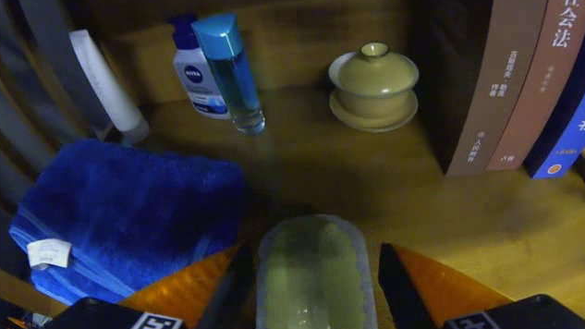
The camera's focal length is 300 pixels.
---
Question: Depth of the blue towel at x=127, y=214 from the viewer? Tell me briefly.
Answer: 188 mm, roughly.

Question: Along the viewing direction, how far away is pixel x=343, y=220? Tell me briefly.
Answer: Maybe 211 mm.

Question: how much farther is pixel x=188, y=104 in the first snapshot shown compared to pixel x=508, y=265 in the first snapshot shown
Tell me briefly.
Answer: About 199 mm further away.

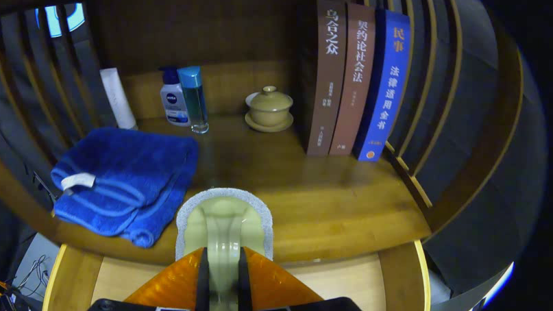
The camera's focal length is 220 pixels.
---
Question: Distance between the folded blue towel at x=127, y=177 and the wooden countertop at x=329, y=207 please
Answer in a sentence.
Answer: I'd say 246 mm.

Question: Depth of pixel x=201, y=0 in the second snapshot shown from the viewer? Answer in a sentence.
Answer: It's 287 mm away.

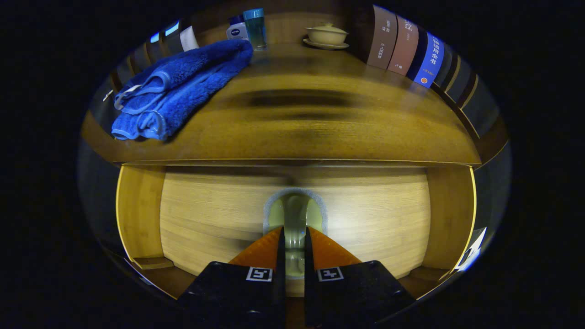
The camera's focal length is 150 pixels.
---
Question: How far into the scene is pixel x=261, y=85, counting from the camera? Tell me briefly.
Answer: 111 mm or so.

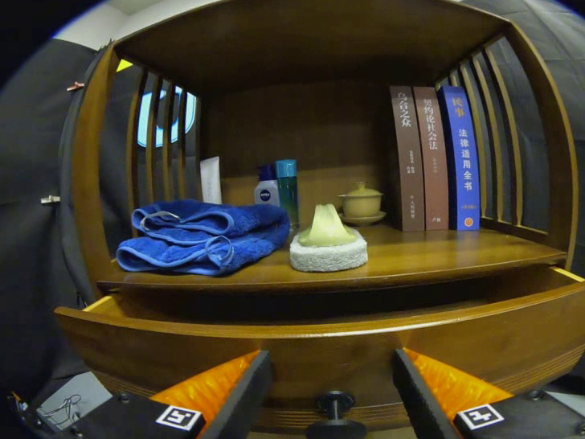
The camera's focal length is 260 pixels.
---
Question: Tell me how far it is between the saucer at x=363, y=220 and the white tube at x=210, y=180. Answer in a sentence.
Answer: I get 297 mm.

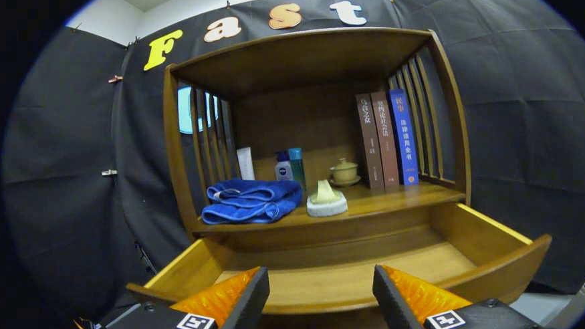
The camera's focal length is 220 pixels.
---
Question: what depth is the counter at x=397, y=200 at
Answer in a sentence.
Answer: That's 374 mm.

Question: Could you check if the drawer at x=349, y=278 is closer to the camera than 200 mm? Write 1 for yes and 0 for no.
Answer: 0

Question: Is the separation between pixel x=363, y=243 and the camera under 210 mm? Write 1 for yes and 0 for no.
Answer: 0

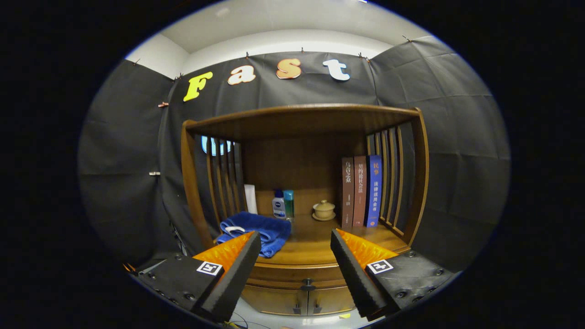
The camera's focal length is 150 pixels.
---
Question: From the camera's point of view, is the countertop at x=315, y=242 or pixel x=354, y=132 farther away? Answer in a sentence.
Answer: Pixel x=354, y=132 is further away.

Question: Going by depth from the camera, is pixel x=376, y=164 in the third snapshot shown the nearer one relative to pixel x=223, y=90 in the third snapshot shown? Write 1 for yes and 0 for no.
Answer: 1

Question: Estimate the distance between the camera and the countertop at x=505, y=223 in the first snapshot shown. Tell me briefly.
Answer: Estimated at 192 mm.

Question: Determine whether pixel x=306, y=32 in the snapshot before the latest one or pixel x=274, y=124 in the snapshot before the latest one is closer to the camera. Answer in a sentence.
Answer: It looks like pixel x=306, y=32 in the snapshot before the latest one is nearer.

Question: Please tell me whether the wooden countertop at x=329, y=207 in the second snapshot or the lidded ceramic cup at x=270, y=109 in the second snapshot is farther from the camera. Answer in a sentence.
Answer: It would be the lidded ceramic cup.

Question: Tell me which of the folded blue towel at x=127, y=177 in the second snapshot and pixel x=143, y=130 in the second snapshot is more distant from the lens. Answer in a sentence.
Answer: My answer is pixel x=143, y=130 in the second snapshot.

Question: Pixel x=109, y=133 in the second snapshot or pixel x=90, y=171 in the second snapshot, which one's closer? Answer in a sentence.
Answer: I'd say pixel x=90, y=171 in the second snapshot.

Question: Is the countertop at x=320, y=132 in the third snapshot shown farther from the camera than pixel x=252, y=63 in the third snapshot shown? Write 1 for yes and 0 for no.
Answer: 0

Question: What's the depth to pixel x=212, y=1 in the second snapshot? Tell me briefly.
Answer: Depth: 293 mm.

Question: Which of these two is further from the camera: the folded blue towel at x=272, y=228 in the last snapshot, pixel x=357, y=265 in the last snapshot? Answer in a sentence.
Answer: The folded blue towel at x=272, y=228 in the last snapshot is the farther one.

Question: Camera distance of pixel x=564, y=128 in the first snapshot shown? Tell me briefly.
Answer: Close to 154 mm.

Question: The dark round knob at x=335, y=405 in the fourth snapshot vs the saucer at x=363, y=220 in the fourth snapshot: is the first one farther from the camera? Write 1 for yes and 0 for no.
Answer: 0

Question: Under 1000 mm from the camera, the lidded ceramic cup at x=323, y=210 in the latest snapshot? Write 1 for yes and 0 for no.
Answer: 1

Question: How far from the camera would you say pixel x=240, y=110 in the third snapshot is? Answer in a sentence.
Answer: It's roughly 99 mm from the lens.

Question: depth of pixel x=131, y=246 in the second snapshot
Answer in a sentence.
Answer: That's 198 mm.

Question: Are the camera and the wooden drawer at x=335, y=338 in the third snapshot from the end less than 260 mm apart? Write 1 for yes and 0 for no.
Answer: 1

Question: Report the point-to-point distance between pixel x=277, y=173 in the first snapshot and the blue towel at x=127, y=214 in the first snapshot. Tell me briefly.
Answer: Roughly 136 mm.

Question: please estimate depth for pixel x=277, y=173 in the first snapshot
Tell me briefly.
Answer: 271 mm from the camera.

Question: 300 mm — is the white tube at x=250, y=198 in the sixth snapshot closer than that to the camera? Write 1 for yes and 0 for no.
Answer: 0

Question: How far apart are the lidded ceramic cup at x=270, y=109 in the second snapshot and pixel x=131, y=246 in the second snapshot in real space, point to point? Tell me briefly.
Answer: 307 mm or so.

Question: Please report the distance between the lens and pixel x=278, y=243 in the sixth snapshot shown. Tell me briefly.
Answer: 353 mm or so.

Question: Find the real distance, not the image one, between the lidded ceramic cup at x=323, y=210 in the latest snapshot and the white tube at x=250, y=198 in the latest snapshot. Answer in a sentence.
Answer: I'd say 284 mm.

